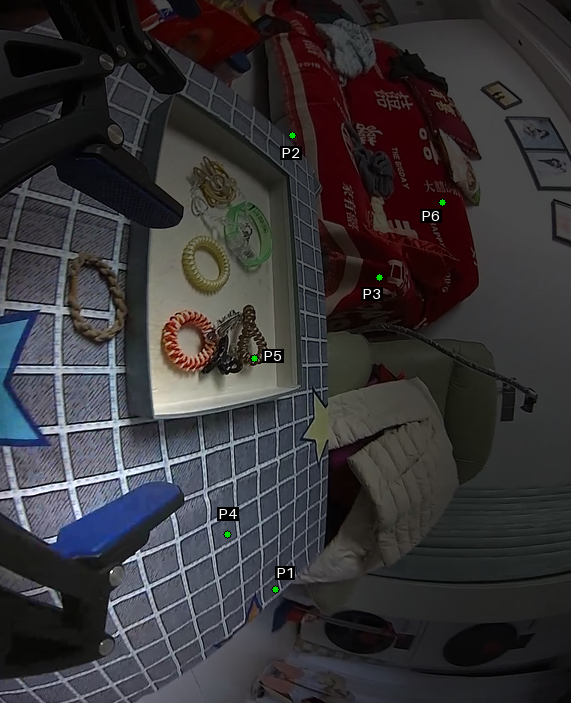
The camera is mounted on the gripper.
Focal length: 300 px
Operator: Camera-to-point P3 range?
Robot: 36.8 inches
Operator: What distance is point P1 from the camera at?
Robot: 14.0 inches
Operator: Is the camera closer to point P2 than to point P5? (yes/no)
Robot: No
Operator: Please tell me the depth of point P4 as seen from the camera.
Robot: 11.1 inches
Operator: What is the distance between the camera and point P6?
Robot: 55.1 inches
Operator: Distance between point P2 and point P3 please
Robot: 30.5 inches
